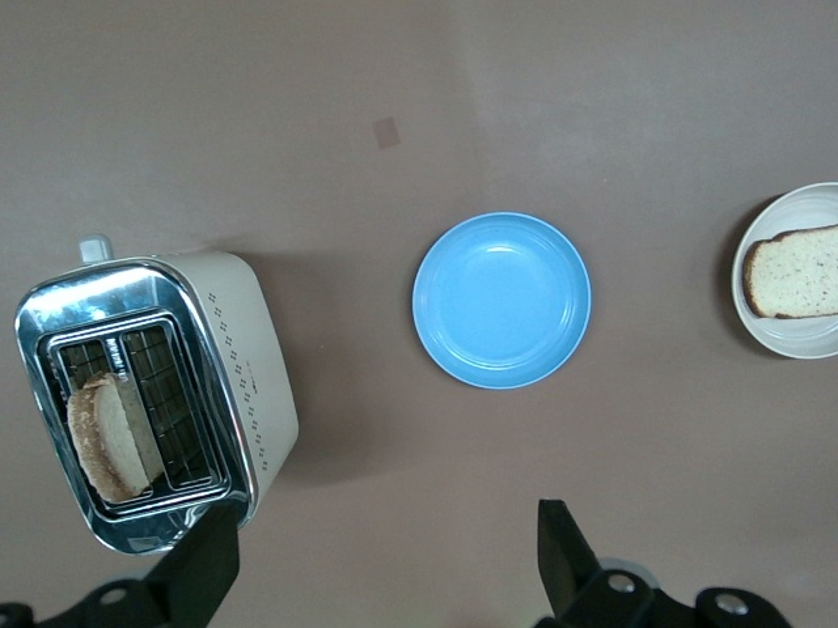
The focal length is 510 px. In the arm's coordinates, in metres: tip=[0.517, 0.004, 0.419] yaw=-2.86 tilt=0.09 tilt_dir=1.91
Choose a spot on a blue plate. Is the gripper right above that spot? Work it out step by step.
Blue plate: pixel (502, 288)
Going straight down, the gripper lands at: (412, 307)
Gap right in the image ≈ 0.102 m
Gap up in the image ≈ 0.021 m
Image right, in the arm's axes = (cos(yaw), sin(yaw)) = (cos(-2.86), sin(-2.86)) = (-0.961, -0.278)
Image up, in the arm's axes = (-sin(yaw), cos(yaw)) = (0.278, -0.961)
Move = gap right × image right + gap up × image up = 0.102 × (-0.961, -0.278) + 0.021 × (0.278, -0.961) = (-0.092, -0.049) m
New position = tip + move = (0.517, 0.004) + (-0.092, -0.049) = (0.425, -0.045) m
Length of the move = √((-0.092)² + (-0.049)²) = 0.104 m
Lined up (within 0.02 m)? 0.104 ≥ 0.02, so no
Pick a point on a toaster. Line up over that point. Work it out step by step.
Toaster: pixel (178, 326)
Going straight down, the gripper lands at: (412, 307)
Gap right in the image ≈ -0.182 m
Gap up in the image ≈ 0.016 m (as if seen from straight overhead; perspective puts the point's pixel below the landing spot)
Image right, in the arm's axes = (cos(yaw), sin(yaw)) = (cos(-2.86), sin(-2.86)) = (-0.961, -0.278)
Image up, in the arm's axes = (-sin(yaw), cos(yaw)) = (0.278, -0.961)
Move = gap right × image right + gap up × image up = -0.182 × (-0.961, -0.278) + 0.016 × (0.278, -0.961) = (0.179, 0.035) m
New position = tip + move = (0.517, 0.004) + (0.179, 0.035) = (0.696, 0.039) m
Length of the move = √(0.179² + 0.035²) = 0.182 m
Lined up before moving (within 0.02 m)? 0.182 ≥ 0.02, so no
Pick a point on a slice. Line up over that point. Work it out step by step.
Slice: pixel (111, 435)
Going straight down, the gripper lands at: (412, 307)
Gap right in the image ≈ -0.227 m
Gap up in the image ≈ -0.061 m
Image right, in the arm's axes = (cos(yaw), sin(yaw)) = (cos(-2.86), sin(-2.86)) = (-0.961, -0.278)
Image up, in the arm's axes = (-sin(yaw), cos(yaw)) = (0.278, -0.961)
Move = gap right × image right + gap up × image up = -0.227 × (-0.961, -0.278) + (-0.061) × (0.278, -0.961) = (0.201, 0.122) m
New position = tip + move = (0.517, 0.004) + (0.201, 0.122) = (0.718, 0.126) m
Length of the move = √(0.201² + 0.122²) = 0.235 m
Lined up before moving (within 0.02 m)? 0.235 ≥ 0.02, so no
